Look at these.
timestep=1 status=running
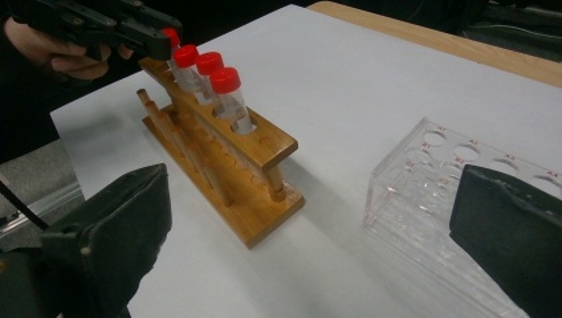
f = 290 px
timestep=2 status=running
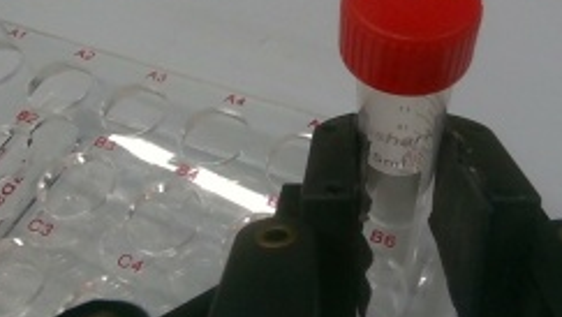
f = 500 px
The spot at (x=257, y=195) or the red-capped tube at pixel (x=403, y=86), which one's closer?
The red-capped tube at pixel (x=403, y=86).
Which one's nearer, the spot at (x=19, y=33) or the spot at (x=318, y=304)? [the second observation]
The spot at (x=318, y=304).
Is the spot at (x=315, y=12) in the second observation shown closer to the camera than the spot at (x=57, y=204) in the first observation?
Yes.
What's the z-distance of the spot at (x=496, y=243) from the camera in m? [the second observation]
0.069 m.
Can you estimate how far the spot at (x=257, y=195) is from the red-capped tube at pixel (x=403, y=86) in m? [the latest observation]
0.066 m.
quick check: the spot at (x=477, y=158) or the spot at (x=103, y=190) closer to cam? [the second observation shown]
The spot at (x=477, y=158).
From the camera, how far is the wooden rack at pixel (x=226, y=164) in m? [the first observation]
0.304 m.
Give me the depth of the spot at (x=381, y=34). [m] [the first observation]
0.488 m.
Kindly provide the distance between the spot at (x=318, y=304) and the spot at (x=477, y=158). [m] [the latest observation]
0.037 m.
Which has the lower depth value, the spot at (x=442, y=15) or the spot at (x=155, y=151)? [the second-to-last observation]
The spot at (x=155, y=151).
